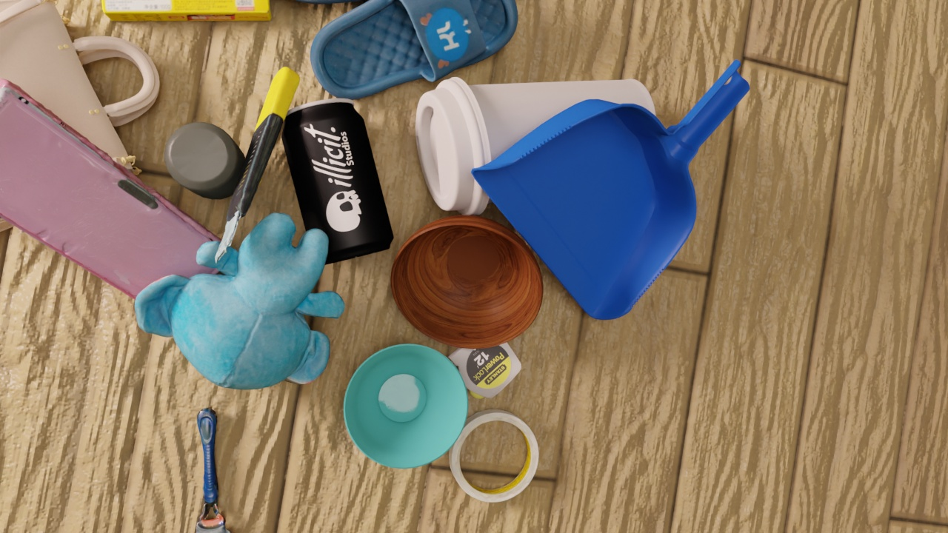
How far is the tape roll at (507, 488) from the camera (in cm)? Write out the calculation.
Edges: (493, 409), (493, 502)
Physical size parallel to the image plane ≈ 9.8 cm
Size in pixels = 502 - 409 = 93 px
Focal length ≈ 680 px
Distance = focal length × physical size / size in pixels = 680 × 9.8 / 93 = 71.7 cm
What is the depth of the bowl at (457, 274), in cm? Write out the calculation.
Edges: (390, 281), (542, 281)
Physical size parallel to the image plane ≈ 15.2 cm
Size in pixels = 542 - 390 = 152 px
Distance = focal length × physical size / size in pixels = 680 × 15.2 / 152 = 68.0 cm
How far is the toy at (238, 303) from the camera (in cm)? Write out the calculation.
Edges: (133, 304), (344, 303)
Physical size parallel to the image plane ≈ 19.4 cm
Size in pixels = √((344 - 133)² + (304 - 303)²) = 211 px
Distance = focal length × physical size / size in pixels = 680 × 19.4 / 211 = 62.5 cm
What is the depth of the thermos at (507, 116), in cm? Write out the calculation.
Edges: (433, 200), (640, 81)
Physical size parallel to the image plane ≈ 23.8 cm
Size in pixels = √((640 - 433)² + (200 - 81)²) = 239 px
Distance = focal length × physical size / size in pixels = 680 × 23.8 / 239 = 67.7 cm
